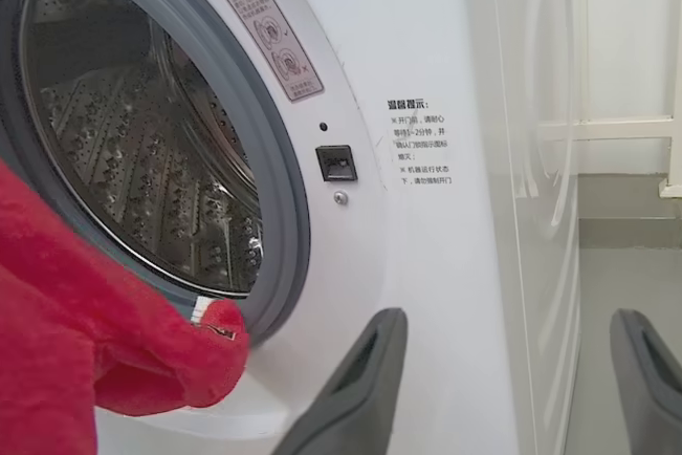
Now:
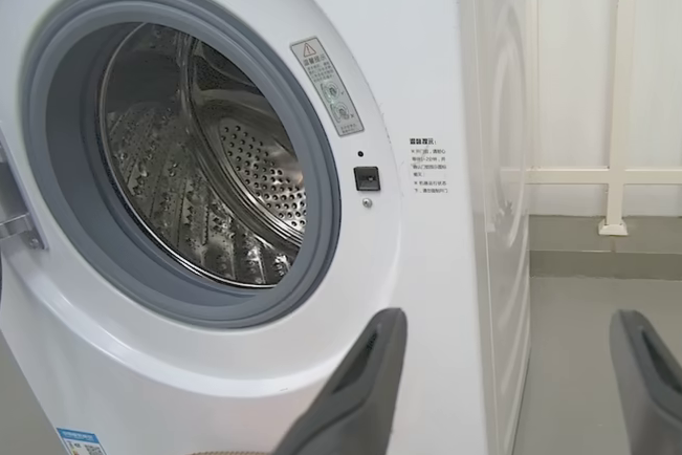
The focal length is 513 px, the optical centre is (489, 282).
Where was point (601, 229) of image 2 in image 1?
[663, 190]
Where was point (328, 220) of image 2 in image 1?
[292, 224]
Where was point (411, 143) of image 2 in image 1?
[390, 108]
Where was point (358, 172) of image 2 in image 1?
[324, 154]
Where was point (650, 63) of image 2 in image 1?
out of view
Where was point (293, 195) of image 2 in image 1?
hidden
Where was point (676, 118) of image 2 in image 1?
out of view
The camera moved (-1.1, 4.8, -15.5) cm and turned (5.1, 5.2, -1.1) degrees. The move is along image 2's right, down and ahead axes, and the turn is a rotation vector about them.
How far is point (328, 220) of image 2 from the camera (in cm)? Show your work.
Match in image 1: (292, 224)
Lens distortion: small
Corrected for the turn = (292, 224) rotated by (-5.1, -5.2, 1.1) degrees = (239, 264)
Parallax in x = 239 - 328 = -89 px
Pixels from centre = 239 - 489 = -250 px
Depth = (focal length * move right - pixels from centre * move ahead) / parallax = (513 * (-1.1) - (-250) * (-15.5)) / (-89) = (-564.3 - 3875) / (-89) = -4439.3 / (-89) = 49.9 cm
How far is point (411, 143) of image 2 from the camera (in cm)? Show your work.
Match in image 1: (390, 108)
Lens distortion: small
Corrected for the turn = (390, 108) rotated by (-5.1, -5.2, 1.1) degrees = (347, 152)
Parallax in x = 347 - 411 = -64 px
Pixels from centre = 347 - 489 = -142 px
Depth = (focal length * move right - pixels from centre * move ahead) / parallax = (513 * (-1.1) - (-142) * (-15.5)) / (-64) = (-564.3 - 2201) / (-64) = -2765.3 / (-64) = 43.2 cm
